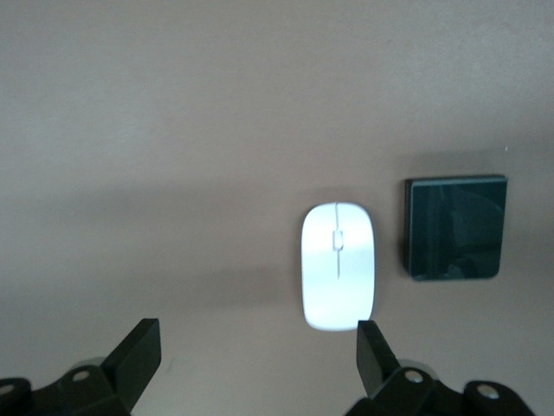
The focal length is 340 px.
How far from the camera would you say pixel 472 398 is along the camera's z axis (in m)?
0.095

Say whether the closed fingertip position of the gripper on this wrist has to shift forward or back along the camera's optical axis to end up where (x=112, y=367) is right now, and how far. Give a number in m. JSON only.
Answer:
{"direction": "back", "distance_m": 0.050}

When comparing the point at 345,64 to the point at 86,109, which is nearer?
the point at 345,64

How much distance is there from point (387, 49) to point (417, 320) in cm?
22.4

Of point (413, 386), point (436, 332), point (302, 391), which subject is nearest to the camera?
point (413, 386)

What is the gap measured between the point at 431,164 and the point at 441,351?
0.554 ft

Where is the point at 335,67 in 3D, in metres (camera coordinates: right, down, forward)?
(0.042, -0.109, 0.251)

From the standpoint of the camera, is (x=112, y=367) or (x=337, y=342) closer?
(x=112, y=367)

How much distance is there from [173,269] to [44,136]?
0.507 ft

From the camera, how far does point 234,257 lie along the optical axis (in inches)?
11.50

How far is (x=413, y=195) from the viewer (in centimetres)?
25.5

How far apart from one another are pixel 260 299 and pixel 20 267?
0.226 meters

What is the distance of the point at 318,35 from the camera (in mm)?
247

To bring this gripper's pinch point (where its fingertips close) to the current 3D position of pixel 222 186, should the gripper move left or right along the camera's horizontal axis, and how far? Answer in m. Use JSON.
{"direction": "left", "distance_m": 0.037}

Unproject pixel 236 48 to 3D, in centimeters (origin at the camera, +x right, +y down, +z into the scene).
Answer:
(-3.3, -12.4, 25.3)

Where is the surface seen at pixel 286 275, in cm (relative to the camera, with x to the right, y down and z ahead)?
(0.6, 5.5, 29.3)

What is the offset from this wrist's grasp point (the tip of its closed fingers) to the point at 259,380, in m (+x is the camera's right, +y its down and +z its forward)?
(-0.009, 0.100, 0.156)

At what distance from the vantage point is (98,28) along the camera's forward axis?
25.6cm

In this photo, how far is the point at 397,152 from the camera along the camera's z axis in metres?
0.263

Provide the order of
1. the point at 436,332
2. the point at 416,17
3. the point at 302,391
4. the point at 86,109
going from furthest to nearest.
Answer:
the point at 302,391
the point at 436,332
the point at 86,109
the point at 416,17

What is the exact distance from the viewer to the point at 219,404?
33.0cm

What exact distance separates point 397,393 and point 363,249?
0.540ft

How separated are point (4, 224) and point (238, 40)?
263 millimetres

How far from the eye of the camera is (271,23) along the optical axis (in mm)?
248

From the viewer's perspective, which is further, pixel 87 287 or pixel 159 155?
pixel 87 287

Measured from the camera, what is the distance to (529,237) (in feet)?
0.889

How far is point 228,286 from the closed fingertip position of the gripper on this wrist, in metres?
0.139
